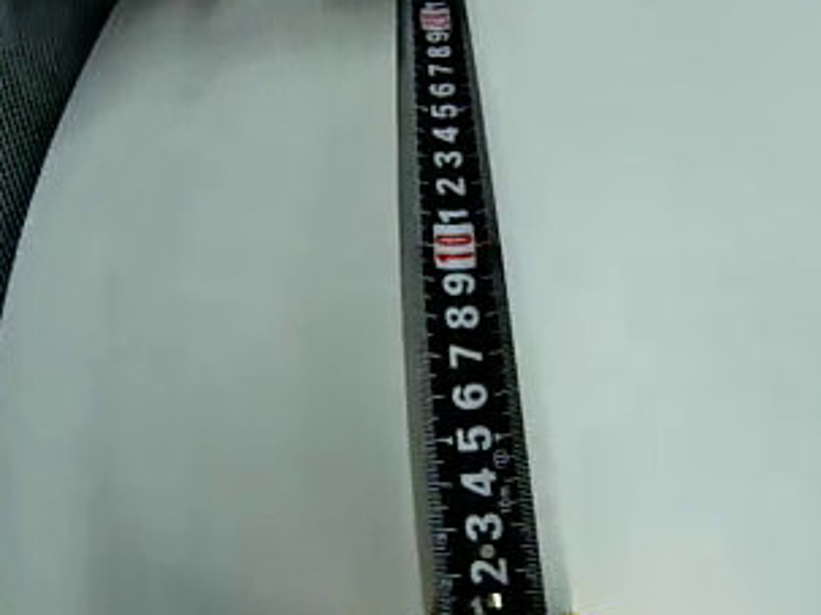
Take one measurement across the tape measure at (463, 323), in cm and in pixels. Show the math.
Actual span ~ 2.2 cm
Edge pixels: (407, 330), (506, 318)
Apparent span = sqrt((506 - 407)**2 + (330 - 318)**2) = 100 px
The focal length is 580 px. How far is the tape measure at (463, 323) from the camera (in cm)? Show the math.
Depth = focal length * actual span / apparent span = 580 * 2.2 / 100 = 12.8 cm
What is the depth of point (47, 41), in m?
0.19
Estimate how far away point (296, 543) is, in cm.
13.2
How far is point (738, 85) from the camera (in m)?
0.19
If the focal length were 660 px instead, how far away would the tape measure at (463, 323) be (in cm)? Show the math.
Depth = focal length * actual span / apparent span = 660 * 2.2 / 100 = 14.5 cm
